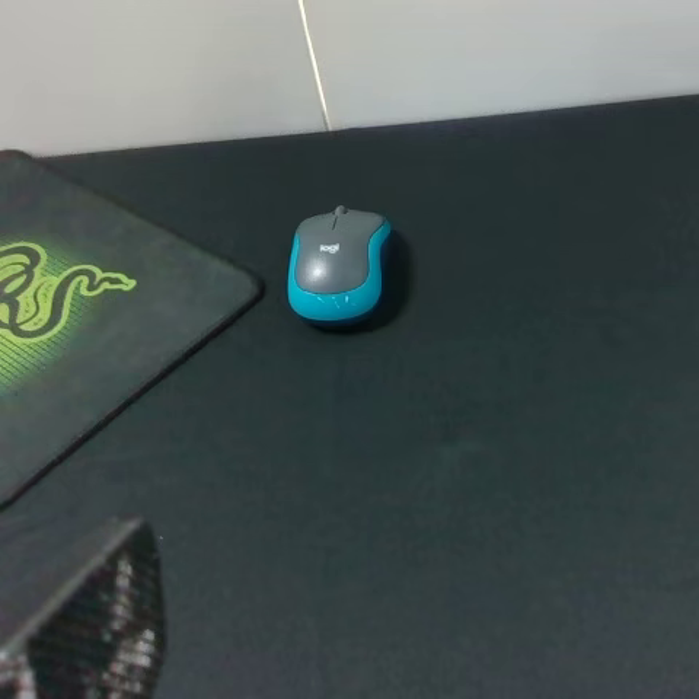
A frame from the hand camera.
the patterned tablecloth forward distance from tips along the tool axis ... No patterned tablecloth visible.
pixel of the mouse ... <337, 264>
